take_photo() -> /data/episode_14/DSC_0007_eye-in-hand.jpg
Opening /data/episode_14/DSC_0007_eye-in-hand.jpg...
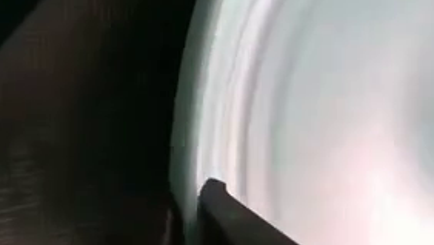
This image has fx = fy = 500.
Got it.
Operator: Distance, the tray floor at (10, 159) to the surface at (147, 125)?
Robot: roughly 3.6 cm
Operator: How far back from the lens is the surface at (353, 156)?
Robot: roughly 14.9 cm
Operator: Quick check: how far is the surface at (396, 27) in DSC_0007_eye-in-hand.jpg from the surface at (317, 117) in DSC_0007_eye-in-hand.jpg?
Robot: roughly 3.5 cm
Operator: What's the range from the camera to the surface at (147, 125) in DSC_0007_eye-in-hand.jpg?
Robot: roughly 12.9 cm
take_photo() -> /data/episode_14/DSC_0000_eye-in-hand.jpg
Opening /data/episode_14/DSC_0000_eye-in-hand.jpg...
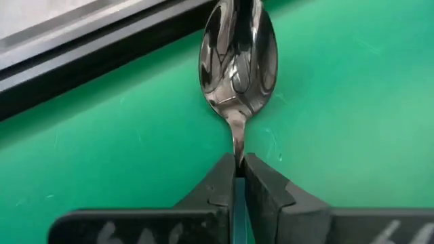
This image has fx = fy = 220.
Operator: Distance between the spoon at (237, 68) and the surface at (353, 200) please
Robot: roughly 8.5 cm
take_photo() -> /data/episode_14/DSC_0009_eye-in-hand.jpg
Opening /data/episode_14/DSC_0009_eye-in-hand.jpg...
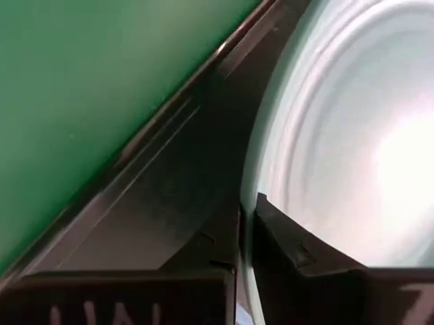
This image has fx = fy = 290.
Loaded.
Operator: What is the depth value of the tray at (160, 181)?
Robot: roughly 17.7 cm
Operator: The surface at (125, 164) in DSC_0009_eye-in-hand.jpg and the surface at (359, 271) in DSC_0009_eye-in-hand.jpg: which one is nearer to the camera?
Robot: the surface at (359, 271) in DSC_0009_eye-in-hand.jpg
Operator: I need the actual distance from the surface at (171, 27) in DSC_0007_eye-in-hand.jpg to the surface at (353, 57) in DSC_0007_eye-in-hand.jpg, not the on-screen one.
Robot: roughly 5.1 cm
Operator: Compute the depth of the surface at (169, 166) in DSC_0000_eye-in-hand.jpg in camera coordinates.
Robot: roughly 11.2 cm
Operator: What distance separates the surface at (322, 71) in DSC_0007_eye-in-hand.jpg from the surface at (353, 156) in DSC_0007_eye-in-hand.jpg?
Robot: roughly 2.7 cm
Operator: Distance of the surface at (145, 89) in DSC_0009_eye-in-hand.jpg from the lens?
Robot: roughly 17.3 cm
